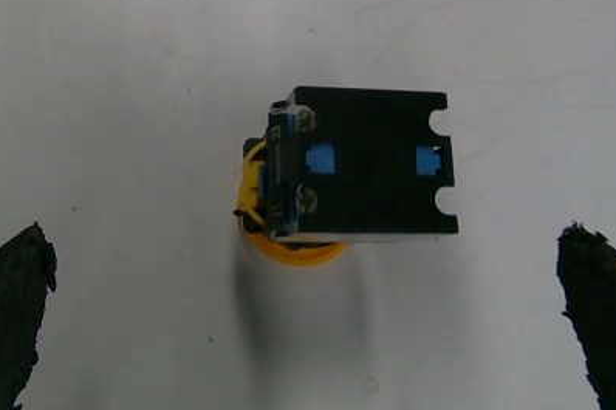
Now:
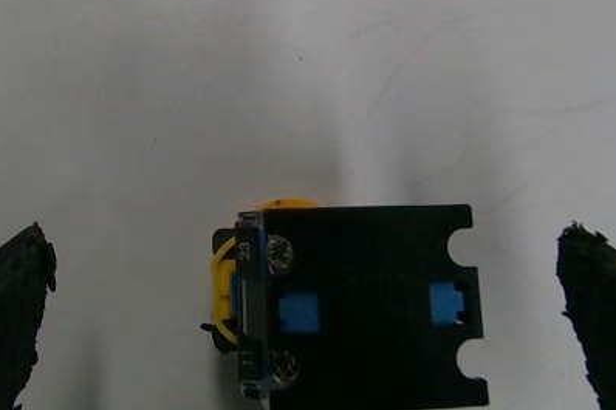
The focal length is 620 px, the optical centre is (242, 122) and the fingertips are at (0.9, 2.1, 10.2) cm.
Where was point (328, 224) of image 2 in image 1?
[342, 99]
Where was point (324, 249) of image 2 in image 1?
[338, 116]
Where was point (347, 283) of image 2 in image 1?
[355, 142]
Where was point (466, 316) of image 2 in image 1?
[442, 171]
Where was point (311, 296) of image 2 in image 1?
[329, 147]
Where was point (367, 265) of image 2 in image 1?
[370, 130]
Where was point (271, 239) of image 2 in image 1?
[300, 109]
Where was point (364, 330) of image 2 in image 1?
[366, 176]
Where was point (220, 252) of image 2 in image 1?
[250, 155]
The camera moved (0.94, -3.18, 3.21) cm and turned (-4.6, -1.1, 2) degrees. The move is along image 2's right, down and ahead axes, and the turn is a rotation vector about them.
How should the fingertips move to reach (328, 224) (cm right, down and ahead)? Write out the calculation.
Same point in image 1: (342, 99)
Lens distortion: small
Corrected for the turn = (342, 99) rotated by (4.6, 1.1, -2) degrees = (353, 45)
Parallax in y = 45 - 224 = -179 px
Pixels from centre = 45 - 122 = -77 px
Depth = (focal length * move down - pixels from centre * move ahead) / parallax = (620 * (-3.18) - (-77) * 3.21) / (-179) = (-1971.6 - (-247.17)) / (-179) = -1724.43 / (-179) = 9.6 cm
Right of the camera = (x - centre x) * depth / focal length = (328 - 242) * 9.6 / 620 = 1.3 cm
Down from the camera = (y - centre y) * depth / focal length = (224 - 122) * 9.6 / 620 = 1.6 cm
Offset = (right, down, depth) - fingertips = (1.3, 1.6, 9.6) - (0.9, 2.1, 10.2) = (0.4, -0.5, -0.6) cm
Between the fingers? yes
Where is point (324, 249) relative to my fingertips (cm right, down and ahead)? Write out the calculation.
Same point in image 1: (338, 116)
Lens distortion: small
Corrected for the turn = (338, 116) rotated by (4.6, 1.1, -2) degrees = (350, 62)
Parallax in y = 62 - 249 = -187 px
Pixels from centre = 62 - 122 = -60 px
Depth = (focal length * move down - pixels from centre * move ahead) / parallax = (620 * (-3.18) - (-60) * 3.21) / (-187) = (-1971.6 - (-192.6)) / (-187) = -1779 / (-187) = 9.5 cm
Right of the camera = (x - centre x) * depth / focal length = (324 - 242) * 9.5 / 620 = 1.3 cm
Down from the camera = (y - centre y) * depth / focal length = (249 - 122) * 9.5 / 620 = 1.9 cm
Offset = (right, down, depth) - fingertips = (1.3, 1.9, 9.5) - (0.9, 2.1, 10.2) = (0.4, -0.2, -0.7) cm
Between the fingers? yes
